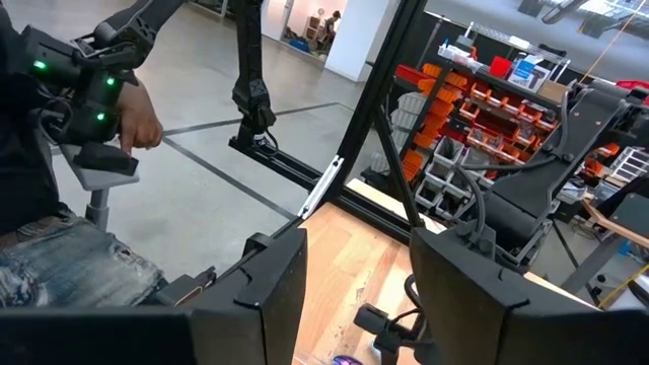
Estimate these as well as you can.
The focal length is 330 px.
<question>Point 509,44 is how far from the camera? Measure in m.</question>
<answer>3.34</answer>
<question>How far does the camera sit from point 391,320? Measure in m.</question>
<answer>0.39</answer>
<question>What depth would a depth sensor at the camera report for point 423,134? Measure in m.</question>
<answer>2.64</answer>
